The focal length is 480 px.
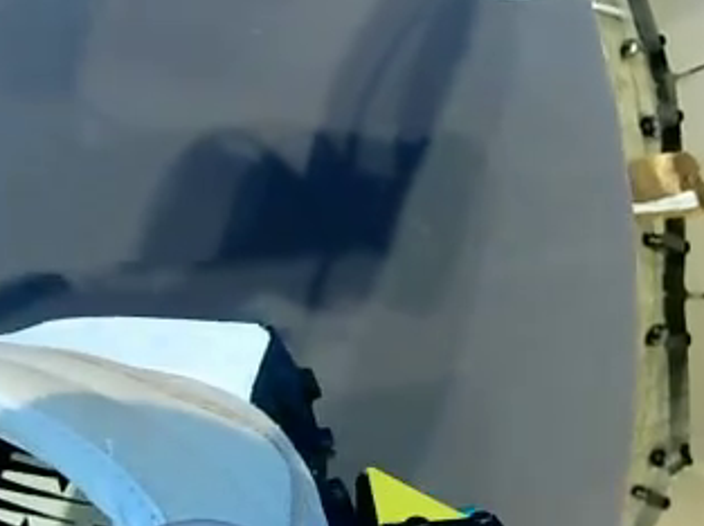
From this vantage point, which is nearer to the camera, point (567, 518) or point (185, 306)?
point (185, 306)

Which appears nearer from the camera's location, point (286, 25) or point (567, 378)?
point (286, 25)

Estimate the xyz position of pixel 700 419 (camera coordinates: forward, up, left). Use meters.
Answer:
(1.316, -0.540, -1.277)

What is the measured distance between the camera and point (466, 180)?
447 mm

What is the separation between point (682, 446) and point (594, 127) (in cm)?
160.8

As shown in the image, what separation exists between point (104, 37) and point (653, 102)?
185.5cm

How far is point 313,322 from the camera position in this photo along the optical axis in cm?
40.6

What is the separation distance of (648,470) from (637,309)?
1479 millimetres

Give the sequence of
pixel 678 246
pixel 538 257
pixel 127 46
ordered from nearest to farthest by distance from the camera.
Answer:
pixel 127 46
pixel 538 257
pixel 678 246

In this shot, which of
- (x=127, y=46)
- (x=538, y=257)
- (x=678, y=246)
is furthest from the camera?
(x=678, y=246)

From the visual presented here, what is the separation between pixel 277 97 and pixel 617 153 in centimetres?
39.8

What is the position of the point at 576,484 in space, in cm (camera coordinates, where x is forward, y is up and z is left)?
(47.1, -25.5, -26.9)

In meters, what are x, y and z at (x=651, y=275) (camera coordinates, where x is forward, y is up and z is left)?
(1.476, -0.030, -1.082)

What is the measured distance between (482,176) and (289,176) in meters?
0.188

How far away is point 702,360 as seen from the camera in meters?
1.307

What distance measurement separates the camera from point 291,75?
410 millimetres

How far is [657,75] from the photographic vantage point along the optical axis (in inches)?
58.39

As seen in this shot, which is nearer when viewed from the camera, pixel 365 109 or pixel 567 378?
pixel 365 109

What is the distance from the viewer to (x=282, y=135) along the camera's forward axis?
40.6 cm

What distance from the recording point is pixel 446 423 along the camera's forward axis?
43.1 centimetres

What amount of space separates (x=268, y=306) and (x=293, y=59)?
227mm

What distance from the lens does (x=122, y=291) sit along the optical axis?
36.8cm

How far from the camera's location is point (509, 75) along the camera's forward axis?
467mm
